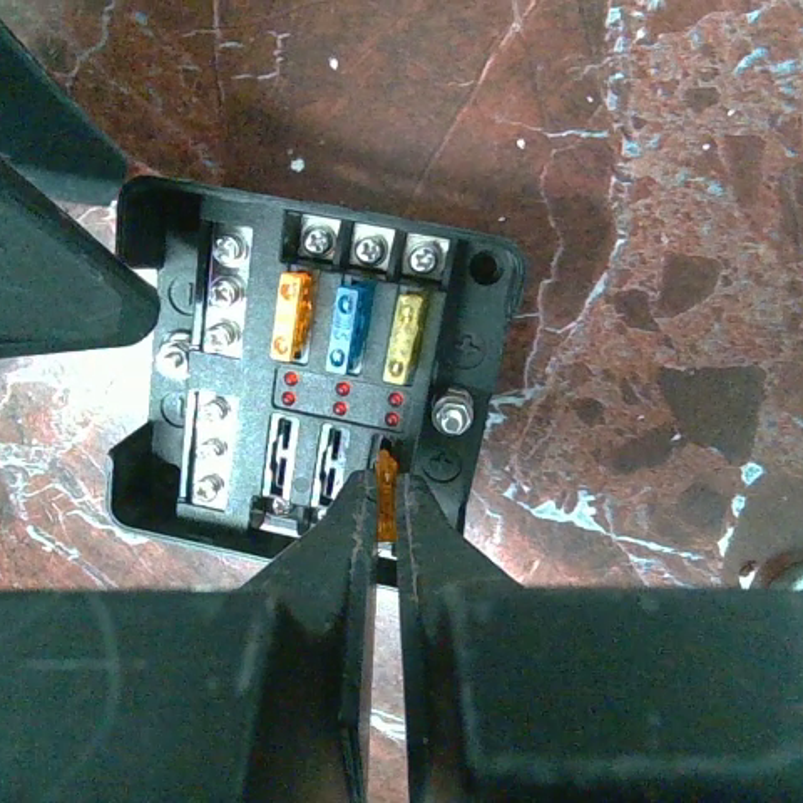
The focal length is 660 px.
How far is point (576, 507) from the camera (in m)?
0.18
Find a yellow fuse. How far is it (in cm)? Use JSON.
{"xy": [407, 333], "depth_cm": 14.2}
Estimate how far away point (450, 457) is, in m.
0.16
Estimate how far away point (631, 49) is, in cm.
14.6
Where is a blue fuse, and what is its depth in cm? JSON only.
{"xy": [350, 318], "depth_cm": 14.2}
